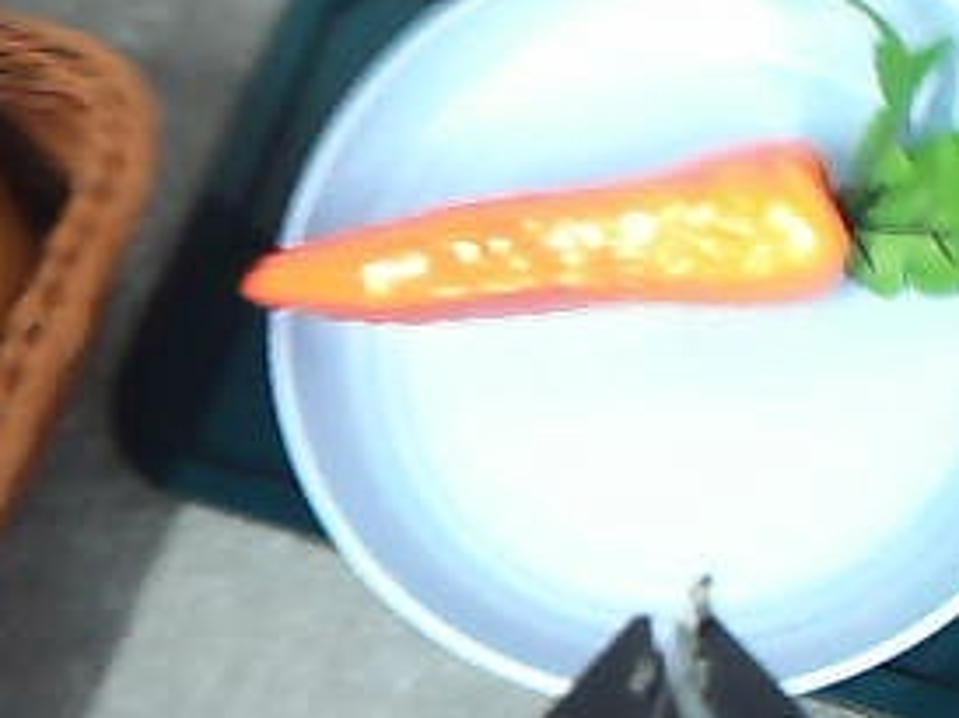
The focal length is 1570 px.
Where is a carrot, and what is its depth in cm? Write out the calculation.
Pixel: (740, 225)
Endpoints: (251, 270), (840, 216)
Apparent size = √((840 − 251)² + (270 − 216)²) = 591 px
True size ≈ 13.6 cm
Distance = focal length × true size ÷ apparent size = 1570 × 13.6 ÷ 591 = 36.1 cm
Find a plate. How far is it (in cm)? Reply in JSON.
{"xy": [848, 453], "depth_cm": 37.8}
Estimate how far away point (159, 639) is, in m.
0.384
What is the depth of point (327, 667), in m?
0.379
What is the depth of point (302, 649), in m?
0.381
